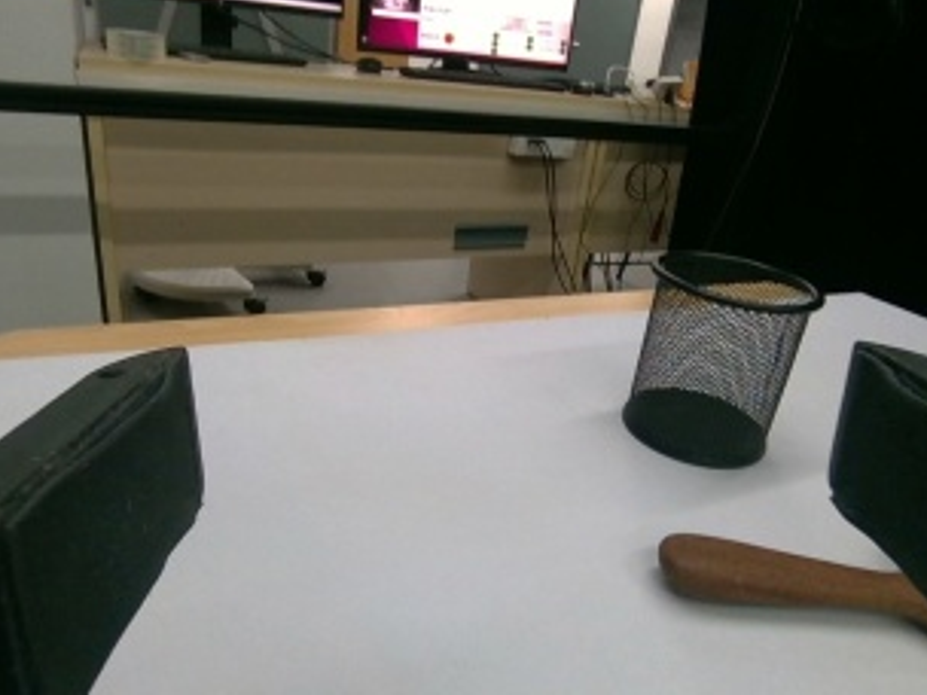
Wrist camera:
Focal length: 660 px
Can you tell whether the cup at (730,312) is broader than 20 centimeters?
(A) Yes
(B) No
(B) No
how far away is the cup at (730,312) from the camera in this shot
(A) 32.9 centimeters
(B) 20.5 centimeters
(A) 32.9 centimeters
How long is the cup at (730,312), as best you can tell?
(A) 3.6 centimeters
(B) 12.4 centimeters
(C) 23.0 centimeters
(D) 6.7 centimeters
(B) 12.4 centimeters
